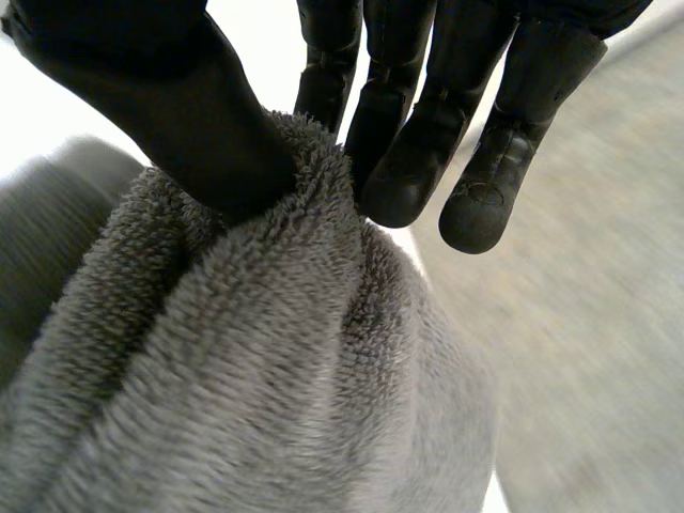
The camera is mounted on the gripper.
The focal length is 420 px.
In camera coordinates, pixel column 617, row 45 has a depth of 0.734 m.
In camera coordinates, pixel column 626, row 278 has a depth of 0.582 m.
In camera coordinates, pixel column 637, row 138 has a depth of 0.658 m.
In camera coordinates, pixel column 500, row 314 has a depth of 0.662 m.
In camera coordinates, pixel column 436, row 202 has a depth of 0.830 m.
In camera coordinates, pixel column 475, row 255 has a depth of 0.733 m.
